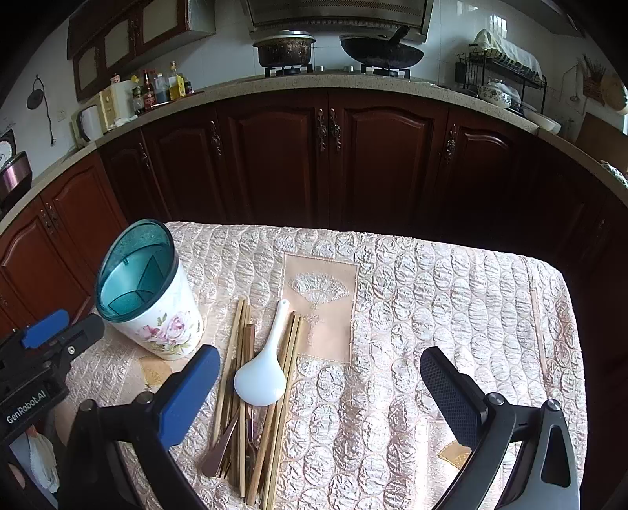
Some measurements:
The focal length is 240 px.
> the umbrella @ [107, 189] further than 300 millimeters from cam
I can't tell, because I don't see any umbrella.
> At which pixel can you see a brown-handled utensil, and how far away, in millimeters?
[219, 451], 188 millimeters
